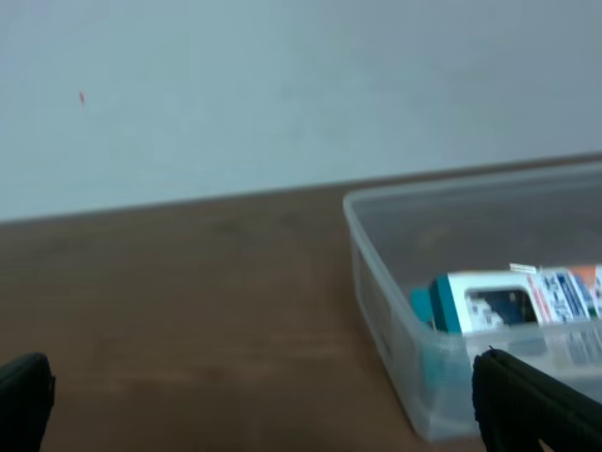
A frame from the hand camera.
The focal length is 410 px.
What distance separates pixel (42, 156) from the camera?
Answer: 545 millimeters, roughly.
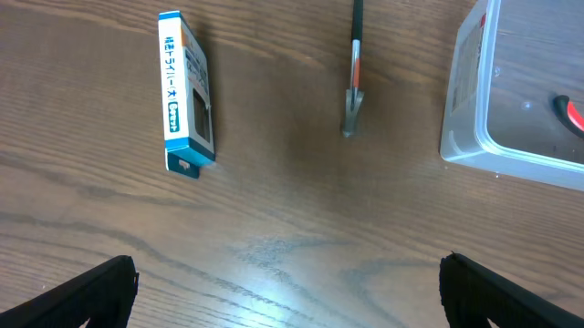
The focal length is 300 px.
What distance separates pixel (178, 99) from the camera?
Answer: 256 millimeters, roughly.
